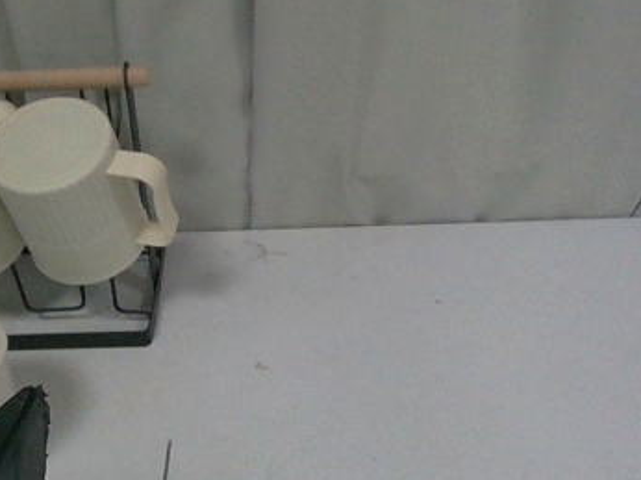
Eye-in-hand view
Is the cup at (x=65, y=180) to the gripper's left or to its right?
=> left
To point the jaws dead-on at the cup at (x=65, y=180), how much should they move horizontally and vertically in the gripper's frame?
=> 0.115m left, then 0.113m down.
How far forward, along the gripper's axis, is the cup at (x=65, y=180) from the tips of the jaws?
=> 0.289m forward.
